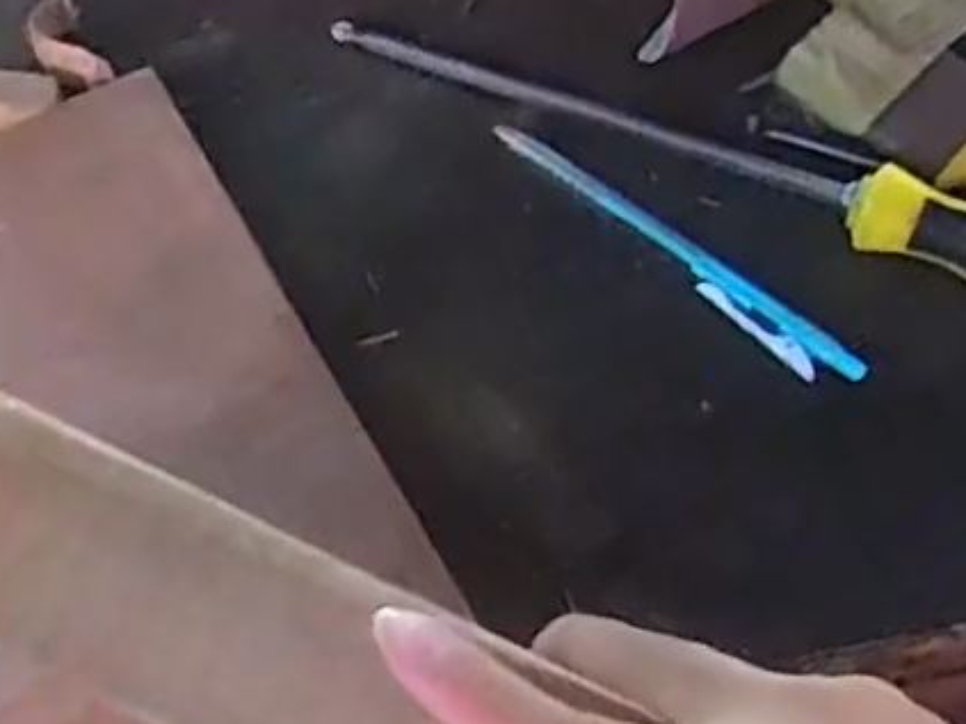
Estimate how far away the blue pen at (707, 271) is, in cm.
40.6
